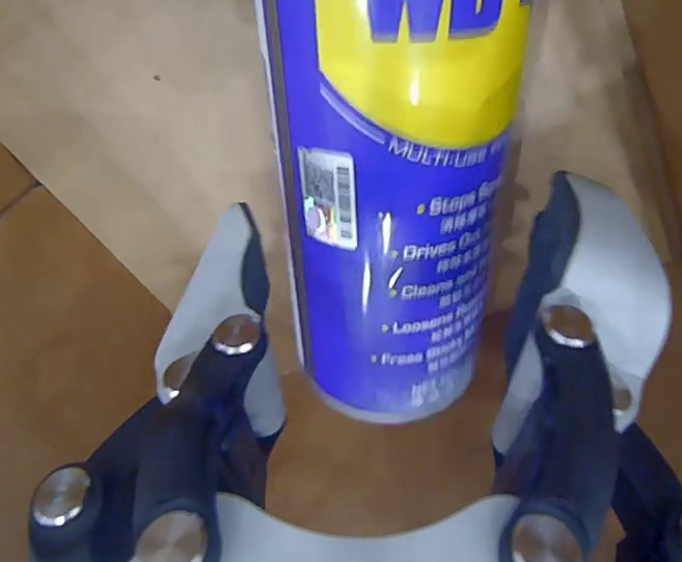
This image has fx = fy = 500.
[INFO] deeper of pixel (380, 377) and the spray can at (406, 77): pixel (380, 377)
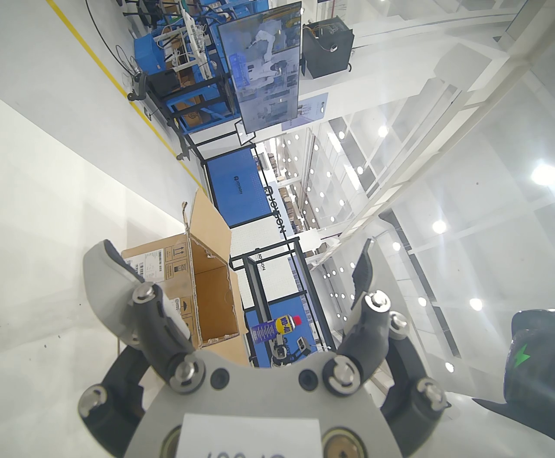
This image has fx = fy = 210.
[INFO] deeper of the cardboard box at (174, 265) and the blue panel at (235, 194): blue panel
